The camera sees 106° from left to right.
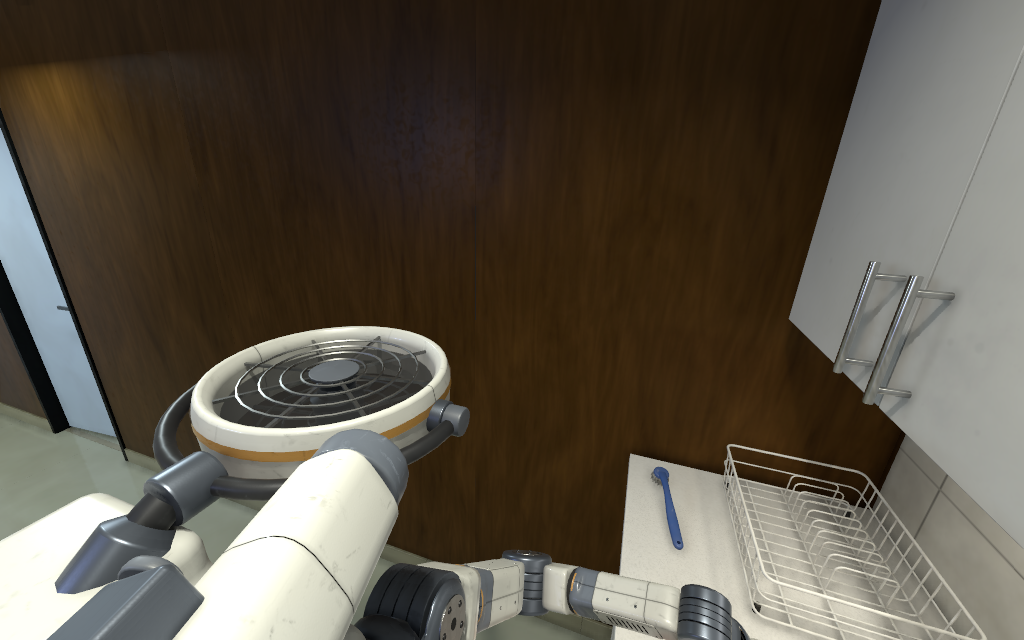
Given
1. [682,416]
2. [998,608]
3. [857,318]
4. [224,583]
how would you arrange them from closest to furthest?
[224,583]
[857,318]
[998,608]
[682,416]

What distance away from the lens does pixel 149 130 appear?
1476 mm

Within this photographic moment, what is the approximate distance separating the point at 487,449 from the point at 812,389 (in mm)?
1010

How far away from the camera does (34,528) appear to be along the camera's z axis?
0.318 metres

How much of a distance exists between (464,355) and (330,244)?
0.618m

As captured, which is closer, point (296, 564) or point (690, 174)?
point (296, 564)

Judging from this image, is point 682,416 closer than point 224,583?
No

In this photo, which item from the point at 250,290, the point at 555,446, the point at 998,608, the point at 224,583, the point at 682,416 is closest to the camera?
the point at 224,583

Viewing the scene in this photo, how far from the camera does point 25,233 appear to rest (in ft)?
7.012

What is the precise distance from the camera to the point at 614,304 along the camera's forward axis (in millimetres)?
1100

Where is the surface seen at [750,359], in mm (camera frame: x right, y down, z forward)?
(635, 105, 1027)

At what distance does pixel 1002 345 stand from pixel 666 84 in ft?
2.584

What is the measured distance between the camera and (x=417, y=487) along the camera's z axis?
1.608m

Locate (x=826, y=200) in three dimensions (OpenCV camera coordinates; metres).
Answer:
(0.644, -0.245, 0.790)

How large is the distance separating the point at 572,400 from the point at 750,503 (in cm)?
54.3

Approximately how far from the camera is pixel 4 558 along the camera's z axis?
0.293 meters

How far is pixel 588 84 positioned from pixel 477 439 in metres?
1.167

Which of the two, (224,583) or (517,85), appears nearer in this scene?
(224,583)

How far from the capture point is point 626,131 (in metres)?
0.956

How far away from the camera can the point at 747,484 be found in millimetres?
1071

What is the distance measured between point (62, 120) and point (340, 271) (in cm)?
145.3

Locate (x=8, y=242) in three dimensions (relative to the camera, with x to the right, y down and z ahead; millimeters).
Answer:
(-2866, -441, 2196)

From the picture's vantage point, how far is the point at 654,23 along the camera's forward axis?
2.860 feet
